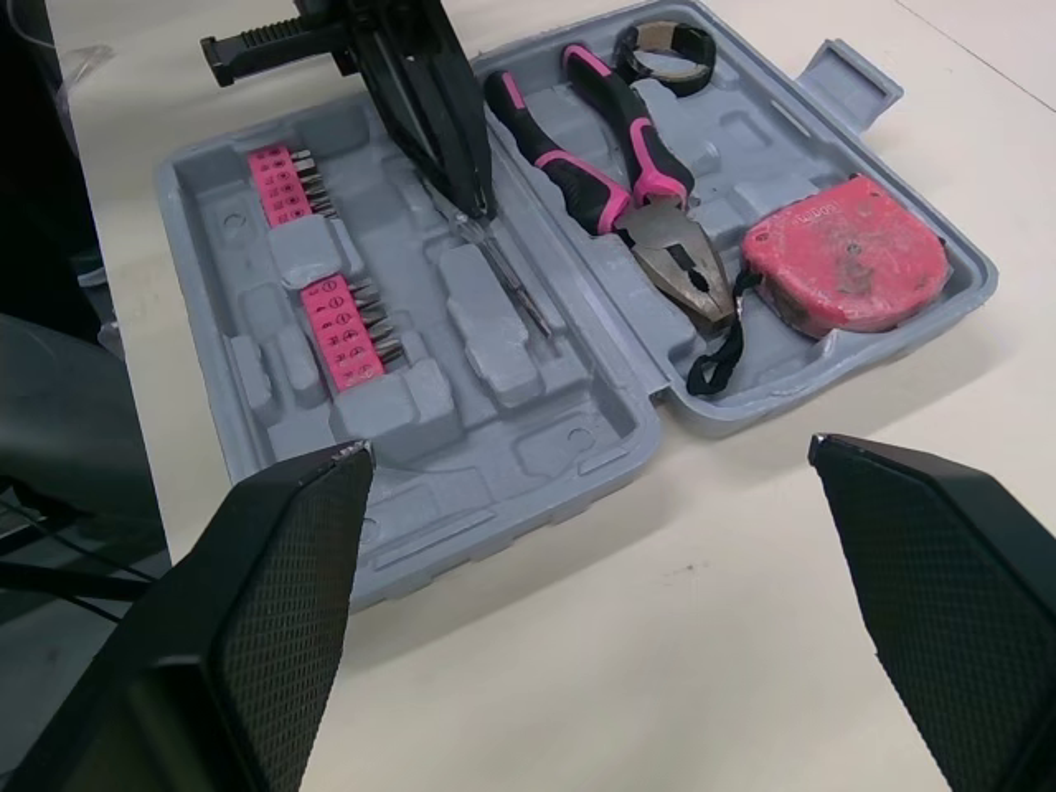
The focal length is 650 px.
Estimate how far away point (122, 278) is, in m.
0.247
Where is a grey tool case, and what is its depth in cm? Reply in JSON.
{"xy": [500, 428], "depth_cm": 20.5}
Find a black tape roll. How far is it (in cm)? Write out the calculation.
Pixel: (680, 40)
Edge pixels: (618, 43), (713, 68)
Span in the image = sqrt((713 - 618)^2 + (68 - 43)^2) = 98 px
True span: about 4.4 cm
Distance = focal length * true span / span in the image = 650 * 4.4 / 98 = 29.2 cm
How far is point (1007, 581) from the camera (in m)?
0.061
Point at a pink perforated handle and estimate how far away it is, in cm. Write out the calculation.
Pixel: (353, 363)
Edge pixels: (318, 342), (361, 323)
Span in the image = sqrt((361 - 318)^2 + (342 - 323)^2) = 47 px
True span: about 1.5 cm
Distance = focal length * true span / span in the image = 650 * 1.5 / 47 = 20.7 cm
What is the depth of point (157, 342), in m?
0.231
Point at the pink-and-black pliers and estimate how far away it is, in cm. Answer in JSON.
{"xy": [672, 248], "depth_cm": 22.8}
